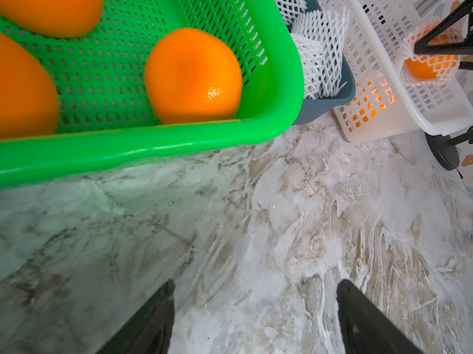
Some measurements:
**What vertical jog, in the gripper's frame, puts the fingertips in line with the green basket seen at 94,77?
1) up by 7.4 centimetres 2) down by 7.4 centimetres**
1

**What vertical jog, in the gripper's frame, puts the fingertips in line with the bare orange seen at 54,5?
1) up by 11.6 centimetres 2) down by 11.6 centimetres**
1

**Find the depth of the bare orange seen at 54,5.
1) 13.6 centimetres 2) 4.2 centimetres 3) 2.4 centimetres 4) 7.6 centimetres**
1

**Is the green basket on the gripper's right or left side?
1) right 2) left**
2

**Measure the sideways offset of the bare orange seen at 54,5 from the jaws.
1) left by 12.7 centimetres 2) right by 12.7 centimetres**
1

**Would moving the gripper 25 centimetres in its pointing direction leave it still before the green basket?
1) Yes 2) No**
2

